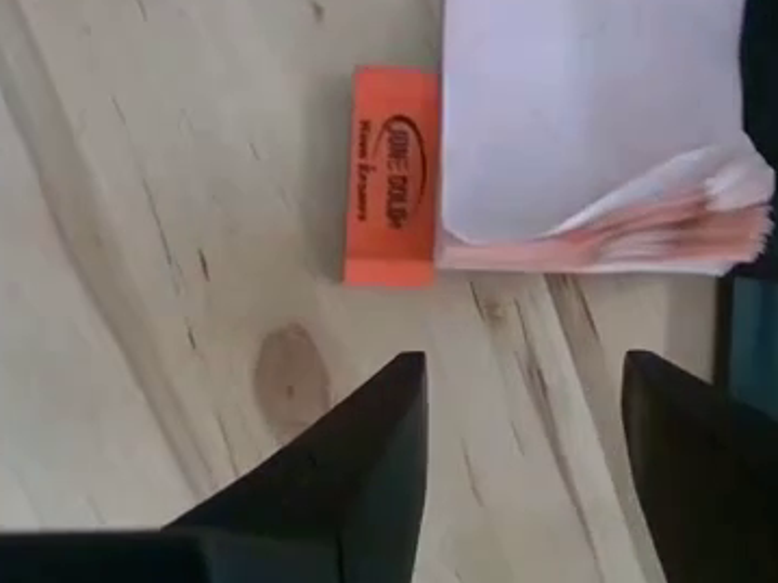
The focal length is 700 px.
Robot self-check: advance 2 centimeters in gripper direction; still short of the orange eraser at x=391, y=174?
Answer:
yes
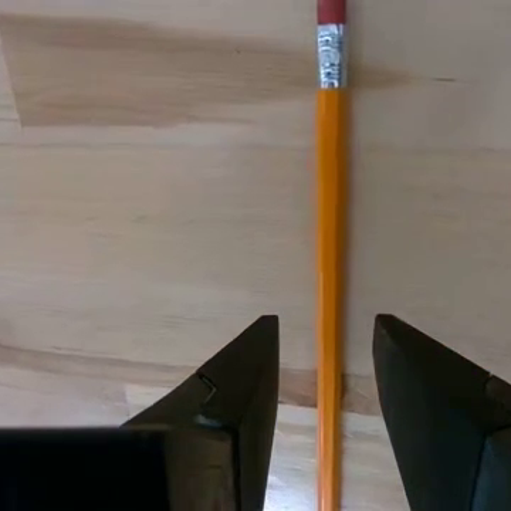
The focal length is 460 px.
Robot self-check: advance 7 centimeters in gripper direction; still short of the orange-yellow pencil at x=330, y=213?
Answer:
no
